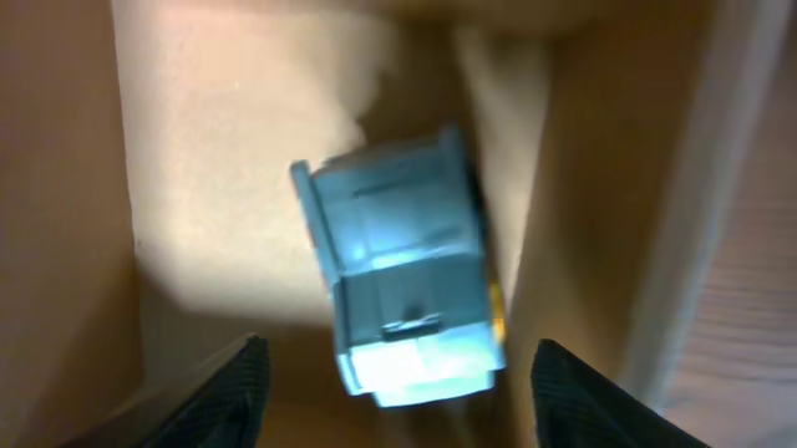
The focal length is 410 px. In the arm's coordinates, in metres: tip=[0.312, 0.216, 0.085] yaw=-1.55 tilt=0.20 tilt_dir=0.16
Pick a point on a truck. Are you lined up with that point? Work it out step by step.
Truck: pixel (399, 269)
Going straight down, the gripper lands at: (396, 333)
Offset right in the image ≈ 0.000 m
Offset up in the image ≈ 0.015 m
Image right, in the arm's axes = (cos(yaw), sin(yaw)) = (cos(-1.55), sin(-1.55)) = (0.021, -1.000)
Image up, in the arm's axes = (-sin(yaw), cos(yaw)) = (1.000, 0.021)
Move = offset right × image right + offset up × image up = 0.000 × (0.021, -1.000) + 0.015 × (1.000, 0.021) = (0.015, 0.000) m
Target = tip + move = (0.312, 0.216) + (0.015, 0.000) = (0.327, 0.216) m
Distance to move = √(0.015² + 0.000²) = 0.015 m
Lined up (within 0.02 m)? 0.015 < 0.02, so yes
